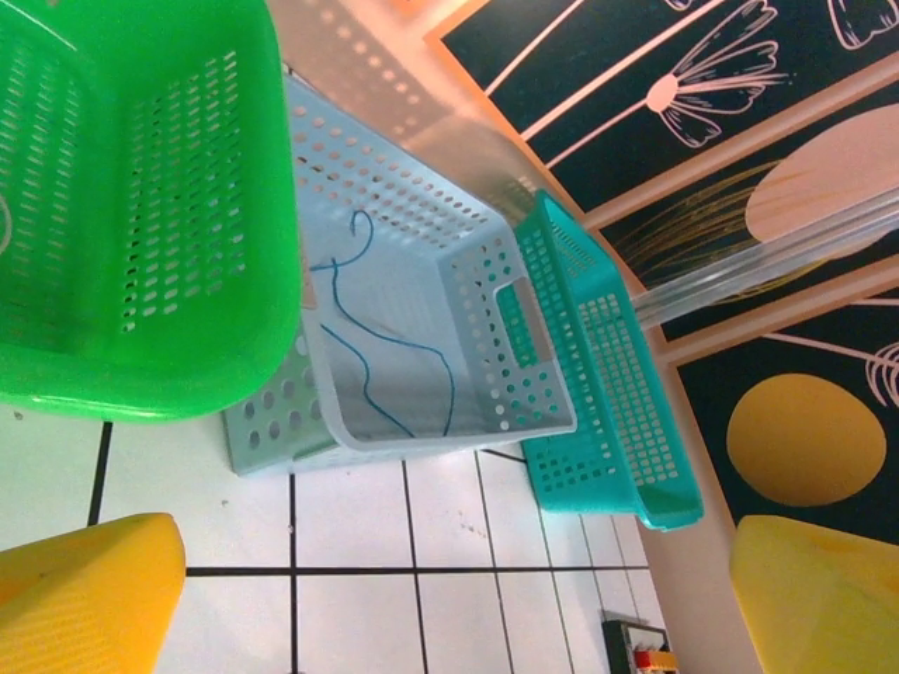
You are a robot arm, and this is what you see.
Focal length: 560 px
Someone wants to drag the green basket seen at (169, 385) to the pale blue basket seen at (492, 323). Do they drag it right or left in the picture? Return JSON. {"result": "right"}
What is the depth of the pale blue basket seen at (492, 323) relative to the green basket seen at (169, 385), as seen from the camera: farther or closer? Return JSON. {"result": "farther"}
